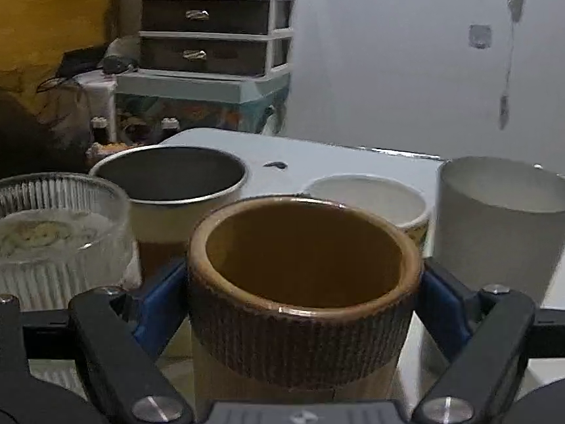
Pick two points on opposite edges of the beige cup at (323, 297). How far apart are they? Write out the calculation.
True span ≈ 5.9 cm
Endpoints: (190, 307), (416, 291)
Span in pixels = sqrt((416 - 190)^2 + (307 - 291)^2) = 227 px
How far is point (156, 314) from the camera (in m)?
0.113
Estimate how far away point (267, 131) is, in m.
1.134
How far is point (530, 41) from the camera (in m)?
1.055
